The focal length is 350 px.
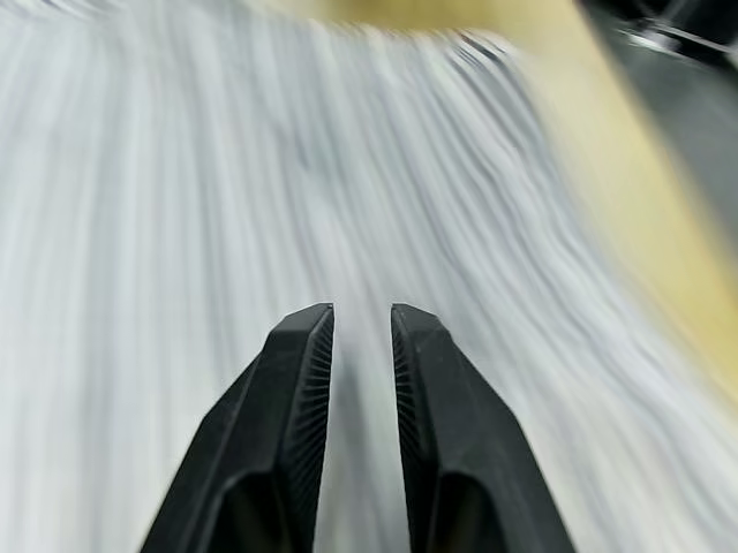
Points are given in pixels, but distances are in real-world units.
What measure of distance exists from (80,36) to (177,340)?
0.642 feet

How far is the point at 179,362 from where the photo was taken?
117mm

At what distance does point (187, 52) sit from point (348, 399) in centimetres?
21.5

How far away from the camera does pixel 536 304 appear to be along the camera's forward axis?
15.5 centimetres

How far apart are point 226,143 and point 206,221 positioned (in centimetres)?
5.0

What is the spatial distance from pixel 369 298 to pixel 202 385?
67mm

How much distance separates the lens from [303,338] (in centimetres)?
7.3

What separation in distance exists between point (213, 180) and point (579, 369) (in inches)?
6.92

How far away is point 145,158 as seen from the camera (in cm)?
15.6

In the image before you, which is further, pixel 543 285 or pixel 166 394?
pixel 543 285

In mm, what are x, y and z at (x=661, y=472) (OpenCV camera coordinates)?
(104, 63, 124)

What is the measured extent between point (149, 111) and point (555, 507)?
0.218 metres

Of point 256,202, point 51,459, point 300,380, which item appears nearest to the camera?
point 300,380

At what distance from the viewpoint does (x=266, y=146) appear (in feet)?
0.573

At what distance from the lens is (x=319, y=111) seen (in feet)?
0.644

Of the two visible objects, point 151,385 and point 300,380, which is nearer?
point 300,380

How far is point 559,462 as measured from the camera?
4.67 inches

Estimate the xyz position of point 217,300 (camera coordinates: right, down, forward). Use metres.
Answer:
(-0.058, 0.001, 0.130)

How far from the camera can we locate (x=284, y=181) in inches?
6.50

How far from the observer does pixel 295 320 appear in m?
0.081

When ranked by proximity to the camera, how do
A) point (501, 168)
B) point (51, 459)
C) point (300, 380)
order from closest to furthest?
point (300, 380)
point (51, 459)
point (501, 168)

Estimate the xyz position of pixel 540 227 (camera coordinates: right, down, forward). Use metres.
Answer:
(0.087, -0.036, 0.182)

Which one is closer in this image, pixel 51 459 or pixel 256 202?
pixel 51 459
